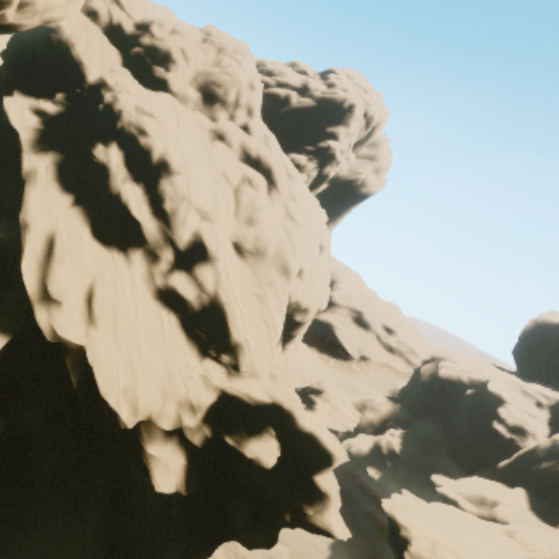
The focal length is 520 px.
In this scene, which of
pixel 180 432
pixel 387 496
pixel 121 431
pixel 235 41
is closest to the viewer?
pixel 121 431

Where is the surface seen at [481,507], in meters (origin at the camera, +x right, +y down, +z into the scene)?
(18.16, 20.08, 54.35)

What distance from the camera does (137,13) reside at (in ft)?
138

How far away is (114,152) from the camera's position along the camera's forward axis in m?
30.8

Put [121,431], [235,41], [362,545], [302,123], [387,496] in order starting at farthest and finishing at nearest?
1. [387,496]
2. [362,545]
3. [302,123]
4. [235,41]
5. [121,431]

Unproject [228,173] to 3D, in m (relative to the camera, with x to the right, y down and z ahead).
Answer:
(-3.68, -7.65, 35.93)

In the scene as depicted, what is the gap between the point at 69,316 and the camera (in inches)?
983

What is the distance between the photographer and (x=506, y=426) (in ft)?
214

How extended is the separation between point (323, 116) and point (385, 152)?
1720cm

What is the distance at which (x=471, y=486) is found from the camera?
5826 centimetres

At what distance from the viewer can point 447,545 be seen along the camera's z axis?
125 feet

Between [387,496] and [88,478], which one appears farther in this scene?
[387,496]

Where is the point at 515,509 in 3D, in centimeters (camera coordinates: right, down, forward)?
(2098, 1990, 5381)

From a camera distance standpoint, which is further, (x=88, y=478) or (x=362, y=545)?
(x=362, y=545)

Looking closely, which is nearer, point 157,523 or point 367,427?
point 157,523

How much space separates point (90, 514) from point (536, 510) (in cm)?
4371

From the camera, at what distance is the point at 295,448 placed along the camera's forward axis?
29.3m

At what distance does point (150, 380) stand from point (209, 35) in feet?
109

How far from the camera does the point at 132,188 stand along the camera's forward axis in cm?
3025

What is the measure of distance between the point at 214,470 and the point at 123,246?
12707 mm

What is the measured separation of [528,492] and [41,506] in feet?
156

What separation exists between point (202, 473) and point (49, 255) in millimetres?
13361

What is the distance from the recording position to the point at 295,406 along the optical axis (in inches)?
1168
